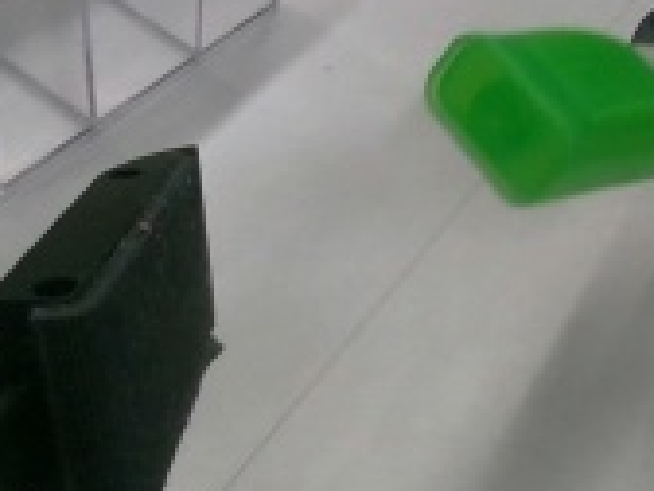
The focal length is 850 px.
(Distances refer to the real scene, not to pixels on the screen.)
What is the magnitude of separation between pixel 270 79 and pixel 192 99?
0.082 ft

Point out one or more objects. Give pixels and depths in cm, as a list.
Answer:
- green cap (554,118): 11.2 cm

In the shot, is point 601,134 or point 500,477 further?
point 500,477

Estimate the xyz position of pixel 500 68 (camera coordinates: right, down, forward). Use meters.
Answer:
(0.024, -0.024, 0.116)

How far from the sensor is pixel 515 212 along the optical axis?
0.801 ft

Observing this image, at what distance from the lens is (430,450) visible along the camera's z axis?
0.20 metres

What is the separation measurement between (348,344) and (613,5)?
18.7 cm

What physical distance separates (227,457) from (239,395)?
1.6 cm

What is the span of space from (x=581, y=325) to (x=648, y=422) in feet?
0.10

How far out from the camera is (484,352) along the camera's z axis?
21.3 centimetres

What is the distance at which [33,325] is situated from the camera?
81 mm

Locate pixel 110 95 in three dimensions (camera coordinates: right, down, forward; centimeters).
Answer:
(-5.8, -4.1, 23.9)

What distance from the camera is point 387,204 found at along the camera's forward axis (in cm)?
23.9

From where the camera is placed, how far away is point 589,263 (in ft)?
0.78

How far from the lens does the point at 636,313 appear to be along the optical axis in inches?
8.99

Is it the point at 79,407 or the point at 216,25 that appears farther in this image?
the point at 216,25

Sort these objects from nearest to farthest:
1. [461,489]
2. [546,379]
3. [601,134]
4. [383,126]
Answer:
[601,134] < [461,489] < [546,379] < [383,126]

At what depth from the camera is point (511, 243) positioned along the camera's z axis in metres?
0.24
